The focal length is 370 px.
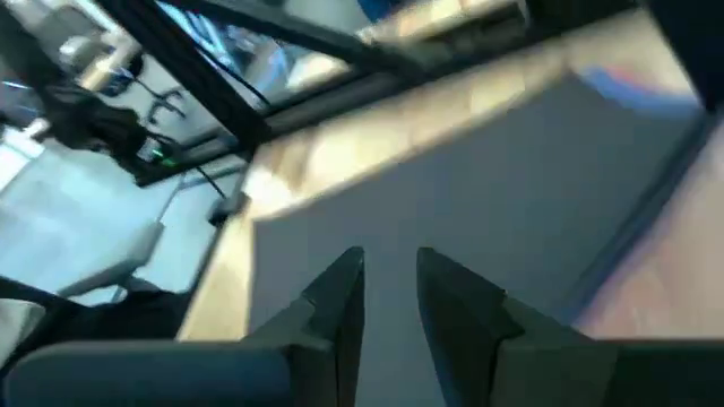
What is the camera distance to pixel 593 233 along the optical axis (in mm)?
195

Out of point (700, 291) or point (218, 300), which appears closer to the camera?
point (700, 291)

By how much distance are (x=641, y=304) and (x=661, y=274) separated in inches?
0.69

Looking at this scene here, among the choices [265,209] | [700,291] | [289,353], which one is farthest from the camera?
[265,209]

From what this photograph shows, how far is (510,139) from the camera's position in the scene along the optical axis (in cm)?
26.4

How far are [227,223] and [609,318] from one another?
36.0 centimetres

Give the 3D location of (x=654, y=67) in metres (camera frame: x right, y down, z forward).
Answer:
(0.191, -0.089, 0.236)

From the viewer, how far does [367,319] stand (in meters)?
0.240

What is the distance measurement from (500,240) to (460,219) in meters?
0.032

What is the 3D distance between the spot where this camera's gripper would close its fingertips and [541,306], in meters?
0.119

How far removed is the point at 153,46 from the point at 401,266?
0.348 m

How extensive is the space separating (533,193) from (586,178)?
0.030 meters

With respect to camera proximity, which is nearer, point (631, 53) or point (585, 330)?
point (585, 330)

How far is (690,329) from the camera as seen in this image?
152 millimetres

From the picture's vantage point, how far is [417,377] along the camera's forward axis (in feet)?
0.656

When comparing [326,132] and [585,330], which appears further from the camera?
[326,132]

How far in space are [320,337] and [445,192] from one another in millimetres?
224

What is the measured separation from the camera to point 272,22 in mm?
344

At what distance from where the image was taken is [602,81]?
251mm

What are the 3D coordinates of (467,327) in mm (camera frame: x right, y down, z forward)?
(21, 24, 71)

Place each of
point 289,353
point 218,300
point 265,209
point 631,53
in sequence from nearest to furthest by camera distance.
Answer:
point 289,353 < point 631,53 < point 218,300 < point 265,209

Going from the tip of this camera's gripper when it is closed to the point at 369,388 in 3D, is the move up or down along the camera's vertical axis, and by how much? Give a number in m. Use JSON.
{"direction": "down", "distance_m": 0.087}

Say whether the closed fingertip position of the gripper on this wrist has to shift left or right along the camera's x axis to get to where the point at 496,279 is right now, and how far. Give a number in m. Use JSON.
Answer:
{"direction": "right", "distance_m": 0.067}

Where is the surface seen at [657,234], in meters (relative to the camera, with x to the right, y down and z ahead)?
(0.146, 0.015, 0.179)

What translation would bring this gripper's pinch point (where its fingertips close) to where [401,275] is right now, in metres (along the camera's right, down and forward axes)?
(0.017, 0.029, 0.137)

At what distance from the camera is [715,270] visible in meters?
0.159

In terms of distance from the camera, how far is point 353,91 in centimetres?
41.2
